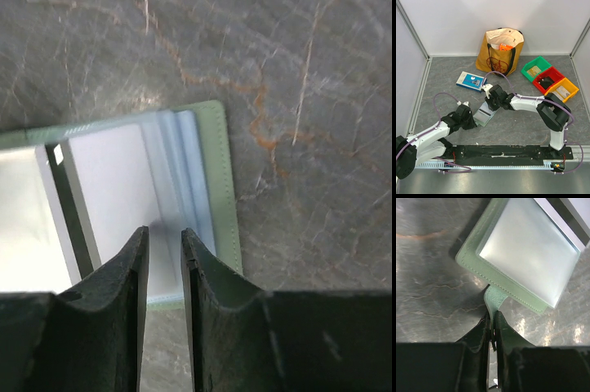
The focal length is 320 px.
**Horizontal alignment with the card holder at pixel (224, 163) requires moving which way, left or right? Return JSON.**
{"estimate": "right"}

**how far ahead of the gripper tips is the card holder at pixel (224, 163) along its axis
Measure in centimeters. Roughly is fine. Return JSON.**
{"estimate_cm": 3}

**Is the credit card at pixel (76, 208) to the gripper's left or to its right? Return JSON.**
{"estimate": "left"}

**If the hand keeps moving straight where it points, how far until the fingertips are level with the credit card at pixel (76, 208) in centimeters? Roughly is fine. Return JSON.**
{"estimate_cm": 2}

